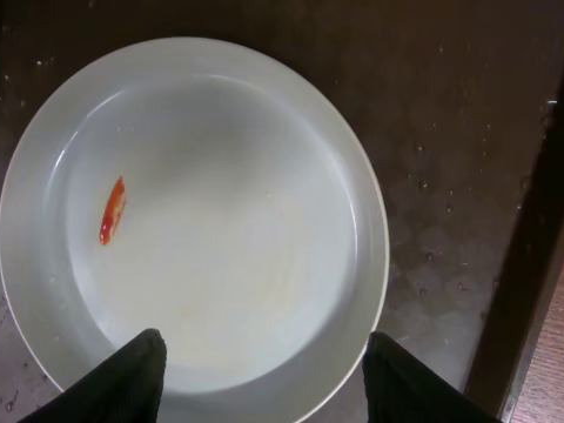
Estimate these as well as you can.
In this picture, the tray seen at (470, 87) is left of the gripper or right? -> right
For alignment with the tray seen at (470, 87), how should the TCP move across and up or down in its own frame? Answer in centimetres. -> 9.2 right; 5.1 up
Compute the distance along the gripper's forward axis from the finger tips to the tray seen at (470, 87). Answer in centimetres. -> 10.4
